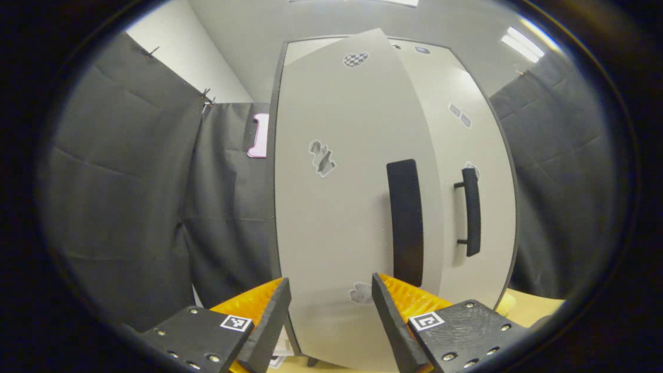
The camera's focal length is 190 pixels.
Query: closest to cam between the spot at [310, 105] and the spot at [268, 275]?
Result: The spot at [310, 105].
Query: Which one's further back, the spot at [299, 132] or the spot at [257, 278]?
Result: The spot at [257, 278].
Query: Quick one: depth of the spot at [449, 285]?
Result: 22.9 centimeters.
Query: Camera distance of the spot at [188, 199]?
Result: 74.9 centimeters.
Query: How far off is the spot at [174, 118] from whoever took this picture?
Result: 68.8 centimeters.
Query: Work out how far the spot at [174, 118] is from the spot at [188, 199].
Result: 50.8 centimeters.
